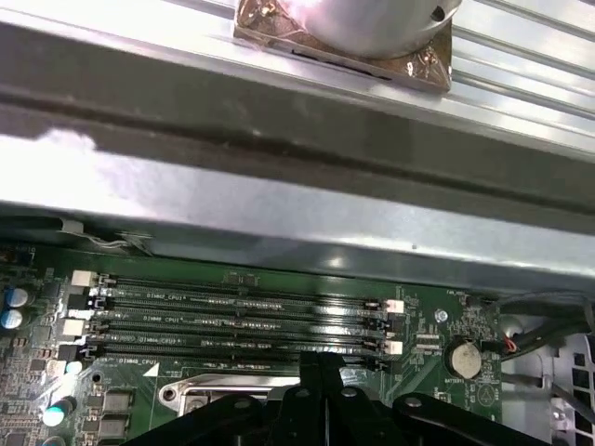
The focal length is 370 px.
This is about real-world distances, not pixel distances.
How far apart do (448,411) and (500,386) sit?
0.150 metres

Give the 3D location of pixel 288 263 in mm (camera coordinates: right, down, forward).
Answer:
(-3, 17, 174)

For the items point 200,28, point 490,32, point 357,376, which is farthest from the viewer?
point 490,32

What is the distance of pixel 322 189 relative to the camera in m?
0.045

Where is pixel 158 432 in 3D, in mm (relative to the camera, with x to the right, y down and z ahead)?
(-32, 48, 85)

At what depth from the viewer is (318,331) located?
0.193 meters

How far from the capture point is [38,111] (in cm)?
3.8

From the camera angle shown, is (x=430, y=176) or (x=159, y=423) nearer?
(x=430, y=176)

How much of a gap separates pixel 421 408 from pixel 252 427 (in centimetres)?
4.8

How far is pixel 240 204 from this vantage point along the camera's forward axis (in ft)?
0.140

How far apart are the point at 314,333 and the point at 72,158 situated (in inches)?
6.67

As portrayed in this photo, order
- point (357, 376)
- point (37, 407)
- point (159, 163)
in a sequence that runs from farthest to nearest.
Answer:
1. point (357, 376)
2. point (37, 407)
3. point (159, 163)

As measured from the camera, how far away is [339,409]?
10.2 cm

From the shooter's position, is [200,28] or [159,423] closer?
[159,423]

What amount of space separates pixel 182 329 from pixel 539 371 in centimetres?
23.7

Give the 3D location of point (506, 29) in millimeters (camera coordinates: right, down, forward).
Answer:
(175, -164, 302)

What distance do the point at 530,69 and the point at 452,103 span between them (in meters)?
0.092

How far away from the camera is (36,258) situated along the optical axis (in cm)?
16.5

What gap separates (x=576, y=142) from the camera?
30.0cm

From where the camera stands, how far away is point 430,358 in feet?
0.688

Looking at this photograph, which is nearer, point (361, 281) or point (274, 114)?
point (274, 114)

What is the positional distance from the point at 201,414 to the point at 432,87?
0.841 feet

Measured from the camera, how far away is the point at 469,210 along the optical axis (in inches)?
2.01
